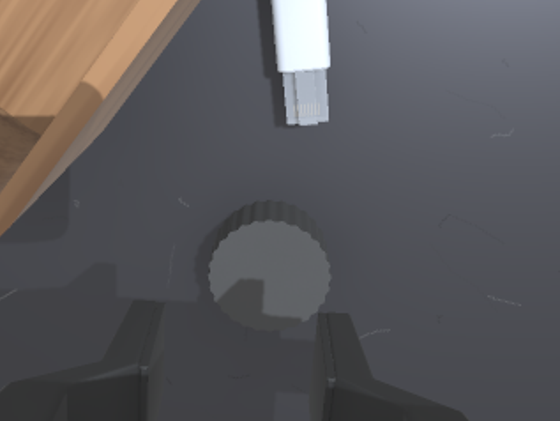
Prompt: Camera distance of the surface at x=426, y=48?
[1] 22.3 inches [2] 7.5 inches [3] 10.8 inches [4] 15.5 inches
Response: [2]

Prompt: Less than 10 inches from the camera: is that where the plug near x=301, y=22 is?
[1] Yes [2] No
Response: [1]

Prompt: Between the surface at x=257, y=25 and the plug near x=301, y=22, how far is it?
Response: 0.7 inches

